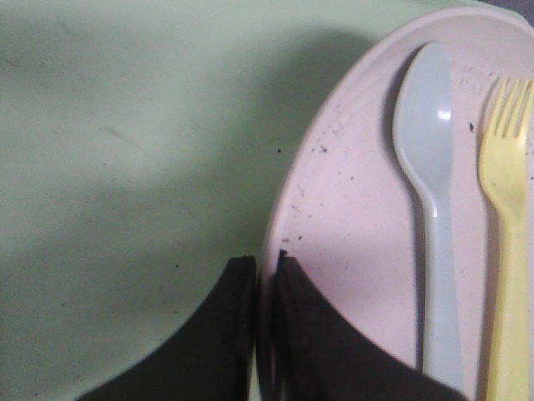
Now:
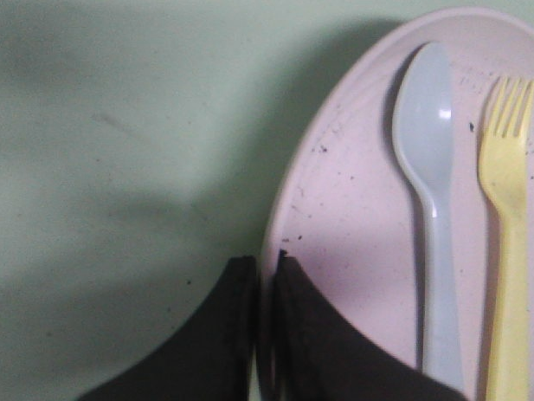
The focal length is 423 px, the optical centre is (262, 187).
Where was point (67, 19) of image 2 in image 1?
[74, 45]
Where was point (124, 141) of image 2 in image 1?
[122, 147]
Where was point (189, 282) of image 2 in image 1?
[177, 266]
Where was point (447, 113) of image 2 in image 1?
moved
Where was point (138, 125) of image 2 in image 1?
[134, 133]
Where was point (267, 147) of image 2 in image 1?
[243, 152]
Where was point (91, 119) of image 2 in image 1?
[94, 129]
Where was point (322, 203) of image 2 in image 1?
moved
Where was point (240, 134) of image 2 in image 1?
[219, 141]
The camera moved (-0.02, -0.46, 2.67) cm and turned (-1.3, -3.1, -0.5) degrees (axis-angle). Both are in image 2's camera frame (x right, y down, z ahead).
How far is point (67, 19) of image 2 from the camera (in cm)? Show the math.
In image 1: (74, 45)
Lens distortion: small
Corrected for the turn = (74, 45) rotated by (1.3, 3.1, 0.5) degrees = (101, 36)
Parallax in x = 101 - 67 = 34 px
Pixels from centre = 101 - 262 = -161 px
Depth = (focal length * move right - pixels from centre * move ahead) / parallax = (423 * (-0.02) - (-161) * 2.67) / 34 = (-8.46 - (-429.87)) / 34 = 421.41 / 34 = 12.4 cm
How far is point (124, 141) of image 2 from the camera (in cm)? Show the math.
In image 1: (122, 147)
Lens distortion: small
Corrected for the turn = (122, 147) rotated by (1.3, 3.1, 0.5) degrees = (147, 137)
Parallax in x = 147 - 124 = 23 px
Pixels from centre = 147 - 262 = -115 px
Depth = (focal length * move right - pixels from centre * move ahead) / parallax = (423 * (-0.02) - (-115) * 2.67) / 23 = (-8.46 - (-307.05)) / 23 = 298.59 / 23 = 13.0 cm
